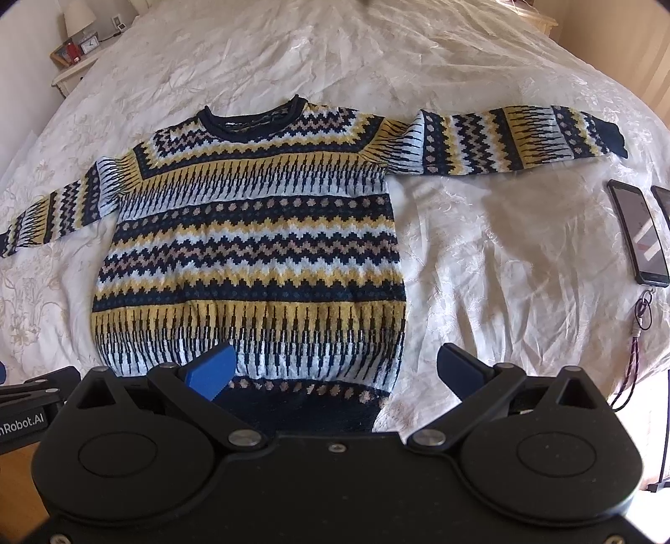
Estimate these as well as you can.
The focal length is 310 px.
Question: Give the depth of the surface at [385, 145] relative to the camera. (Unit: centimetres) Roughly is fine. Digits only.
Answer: 41

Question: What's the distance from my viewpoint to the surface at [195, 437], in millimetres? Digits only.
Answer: 53

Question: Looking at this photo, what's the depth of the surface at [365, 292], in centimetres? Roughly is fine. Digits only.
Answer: 31

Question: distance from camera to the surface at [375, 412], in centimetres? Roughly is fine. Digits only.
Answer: 28

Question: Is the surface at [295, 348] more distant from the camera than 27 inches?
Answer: nope

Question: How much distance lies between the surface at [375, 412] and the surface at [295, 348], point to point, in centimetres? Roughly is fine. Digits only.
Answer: 10

